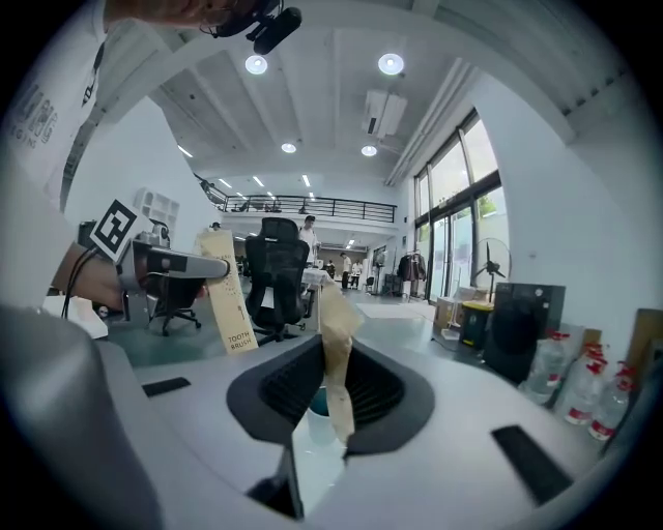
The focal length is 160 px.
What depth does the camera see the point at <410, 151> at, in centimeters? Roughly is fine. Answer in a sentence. The distance from the camera to the point at <410, 151> is 395 centimeters.
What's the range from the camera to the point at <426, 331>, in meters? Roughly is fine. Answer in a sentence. The point at <426, 331> sits 1.98 meters from the camera.
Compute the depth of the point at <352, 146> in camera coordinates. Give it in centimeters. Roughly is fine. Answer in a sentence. The z-distance from the camera to the point at <352, 146> is 509 centimeters.
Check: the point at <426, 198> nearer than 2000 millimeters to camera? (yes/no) no
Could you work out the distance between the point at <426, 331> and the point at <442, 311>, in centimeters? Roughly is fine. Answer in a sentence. The straight-line distance between the point at <426, 331> and the point at <442, 311> is 48 centimeters.
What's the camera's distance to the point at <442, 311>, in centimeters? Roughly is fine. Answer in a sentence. Relative to the camera, the point at <442, 311> sits at a depth of 214 centimeters.
